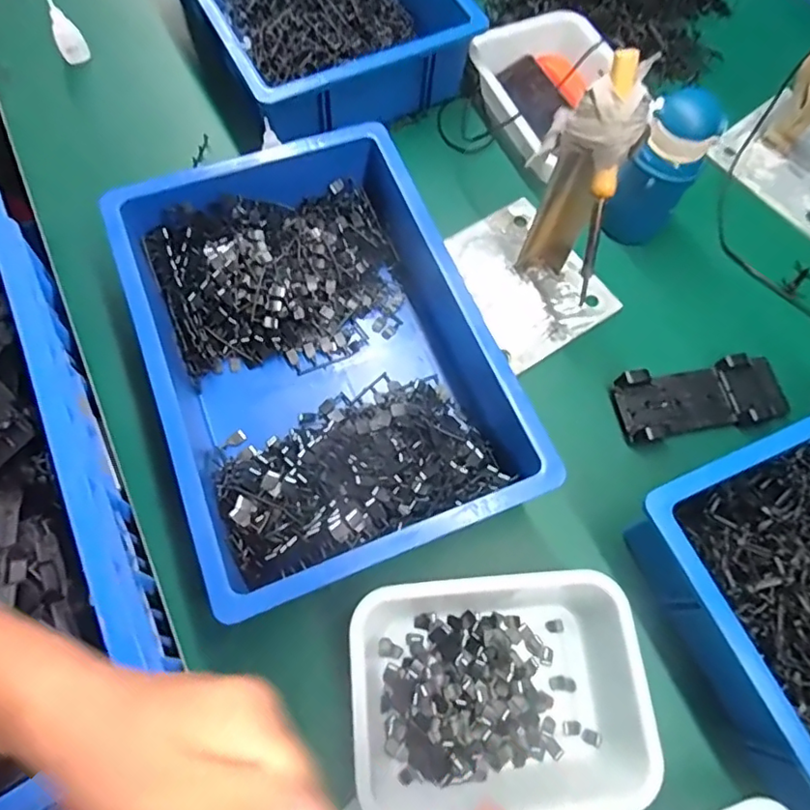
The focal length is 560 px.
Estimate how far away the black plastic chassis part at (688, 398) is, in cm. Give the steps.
Edges: (615, 412), (779, 385)
True size ≈ 18.7 cm
Apparent size = √((779 − 615)² + (412 − 385)²) = 166 px
Depth = focal length × true size ÷ apparent size = 560 × 18.7 ÷ 166 = 63.1 cm
